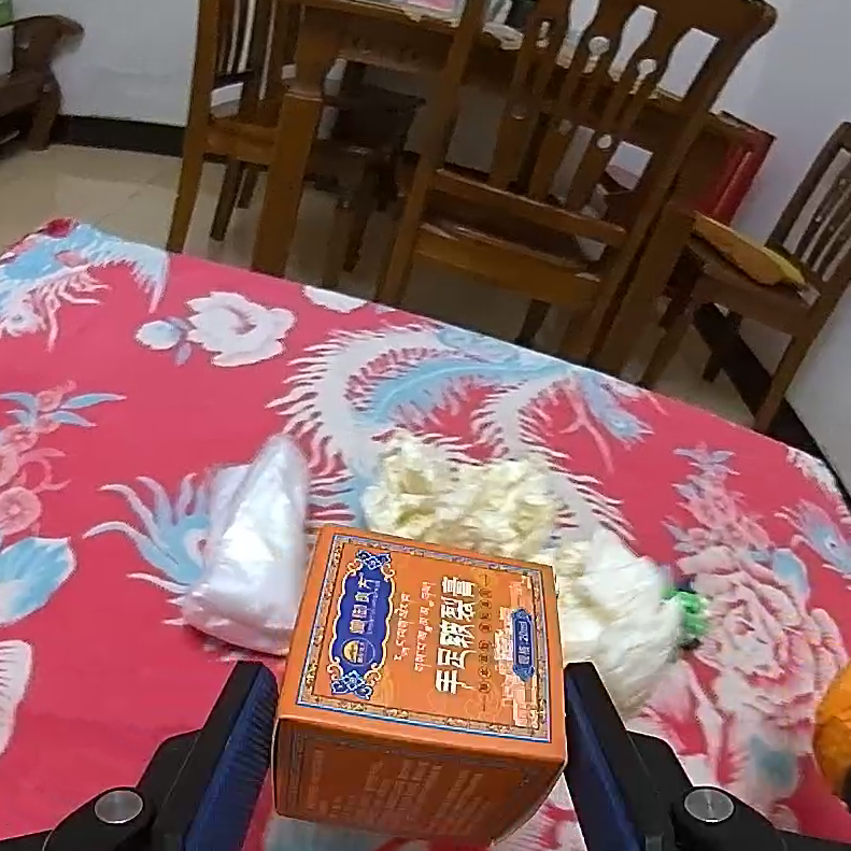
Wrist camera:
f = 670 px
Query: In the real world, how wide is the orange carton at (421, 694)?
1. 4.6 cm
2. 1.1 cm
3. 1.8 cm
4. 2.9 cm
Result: 1
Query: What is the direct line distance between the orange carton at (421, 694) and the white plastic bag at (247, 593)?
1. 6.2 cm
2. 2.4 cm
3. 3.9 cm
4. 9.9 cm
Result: 4
